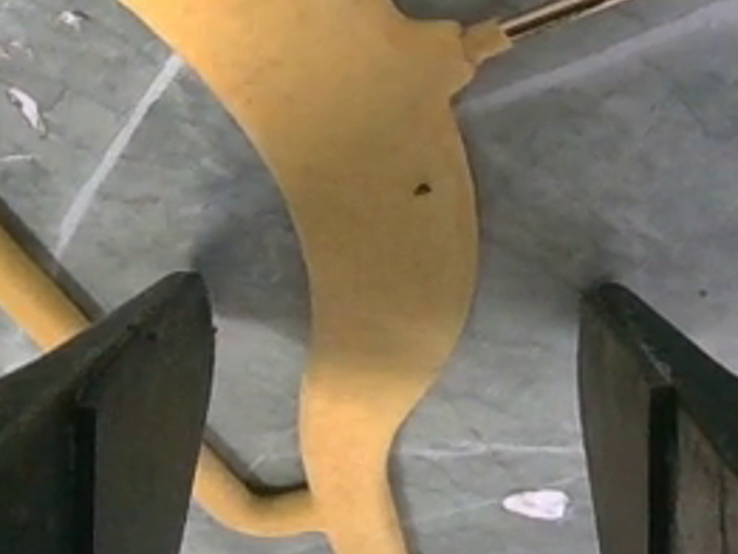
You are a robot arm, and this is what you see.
What's the camera depth reading for the point at (156, 156)?
1) 13.9 cm 2) 24.6 cm 3) 7.8 cm
-> 1)
Estimate depth: the point at (352, 49).
1) 5.9 cm 2) 12.0 cm
-> 2)
Estimate how far from the lens the point at (15, 459) is.
1) 12.9 cm 2) 6.0 cm 3) 8.8 cm
-> 3)
Find the depth of the point at (583, 510).
1) 60.3 cm 2) 18.6 cm 3) 33.5 cm
-> 2)
Which of the point at (459, 15) and the point at (566, 464) is at the greater distance from the camera?
1) the point at (459, 15) 2) the point at (566, 464)
-> 2)
